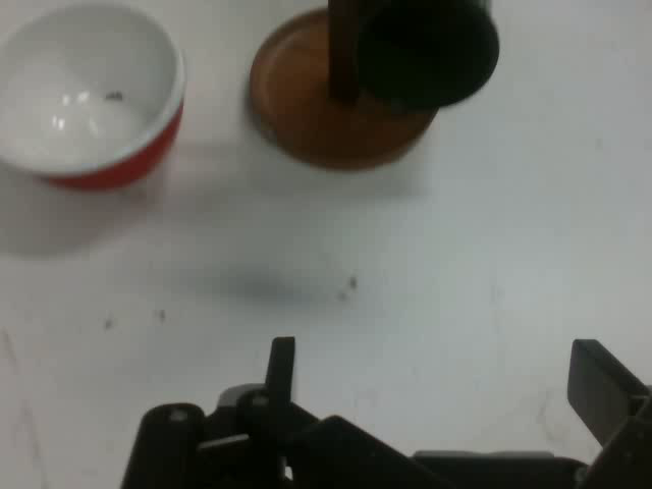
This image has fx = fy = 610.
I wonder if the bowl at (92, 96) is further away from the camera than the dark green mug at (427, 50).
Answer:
yep
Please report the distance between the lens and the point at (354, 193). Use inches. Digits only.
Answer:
18.3
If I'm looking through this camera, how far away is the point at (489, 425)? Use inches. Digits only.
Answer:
15.2
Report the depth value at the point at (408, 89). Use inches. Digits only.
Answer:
16.2
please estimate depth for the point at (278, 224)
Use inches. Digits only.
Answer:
17.8
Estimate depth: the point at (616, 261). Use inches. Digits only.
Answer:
17.0
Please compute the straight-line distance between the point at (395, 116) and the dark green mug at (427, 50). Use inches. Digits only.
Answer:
3.4
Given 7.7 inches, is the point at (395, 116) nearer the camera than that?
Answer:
nope
